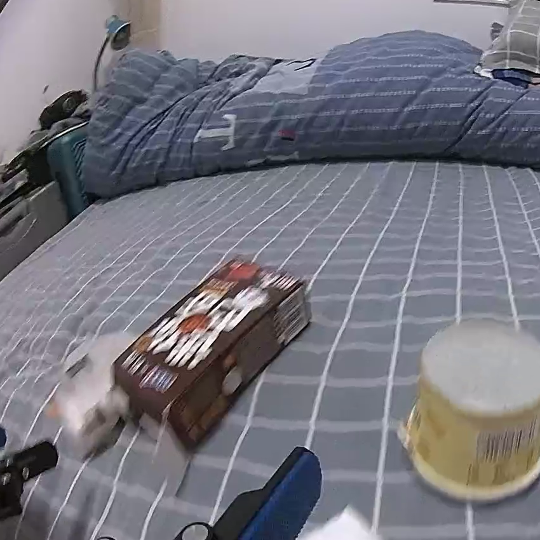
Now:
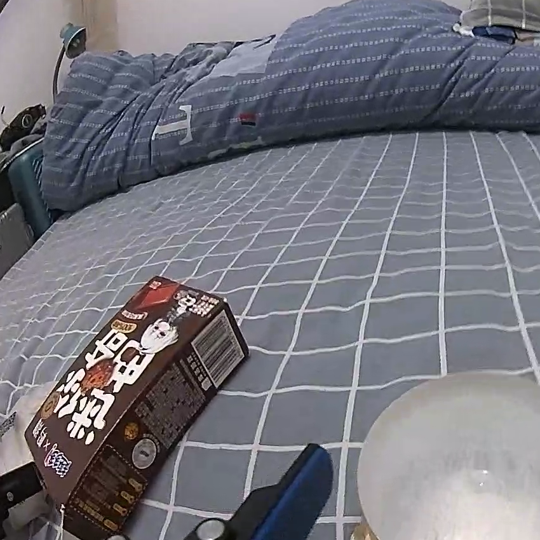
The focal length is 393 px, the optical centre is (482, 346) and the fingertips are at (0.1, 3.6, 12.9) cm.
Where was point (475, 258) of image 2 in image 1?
[484, 270]
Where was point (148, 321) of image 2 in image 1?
[238, 289]
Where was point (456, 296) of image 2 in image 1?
[469, 295]
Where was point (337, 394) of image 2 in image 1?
[383, 354]
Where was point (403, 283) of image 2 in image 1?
[429, 284]
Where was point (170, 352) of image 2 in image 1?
[262, 310]
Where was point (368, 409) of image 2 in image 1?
[407, 363]
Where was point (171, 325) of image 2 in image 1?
[261, 292]
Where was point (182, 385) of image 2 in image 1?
[267, 335]
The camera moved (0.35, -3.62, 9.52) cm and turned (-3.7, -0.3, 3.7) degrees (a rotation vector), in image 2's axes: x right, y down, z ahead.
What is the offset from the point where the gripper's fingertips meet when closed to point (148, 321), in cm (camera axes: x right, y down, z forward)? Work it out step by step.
Same point in image 1: (238, 289)
Lens distortion: too large to triangulate
Depth: about 16.6 cm
Right of the camera: about -19.3 cm
Down from the camera: about -1.4 cm
Offset = (right, down, depth) - fingertips = (-19.3, -1.4, 16.6) - (0.1, 3.6, 12.9) = (-19.4, -5.0, 3.7) cm
Is that point where the fingertips would close? no
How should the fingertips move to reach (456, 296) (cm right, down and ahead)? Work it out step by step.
Same point in image 1: (469, 295)
Lens distortion: small
With the camera's turn undone = (469, 295) rotated by (3.7, 0.3, -3.7) degrees = (467, 270)
Disparity in y = 270 - 296 = -26 px
Pixels from centre = 270 - 346 = -76 px
Depth = (focal length * move down - pixels from centre * move ahead) / disparity = (393 * (-3.62) - (-76) * 9.52) / (-26) = (-1422.66 - (-723.52)) / (-26) = -699.14 / (-26) = 26.9 cm
Right of the camera = (x - centre x) * depth / focal length = (456 - 482) * 26.9 / 393 = -1.8 cm
Down from the camera = (y - centre y) * depth / focal length = (296 - 346) * 26.9 / 393 = -3.4 cm
Offset = (right, down, depth) - fingertips = (-1.8, -3.4, 26.9) - (0.1, 3.6, 12.9) = (-1.9, -7.0, 14.0) cm
Is that point where the fingertips would close? no
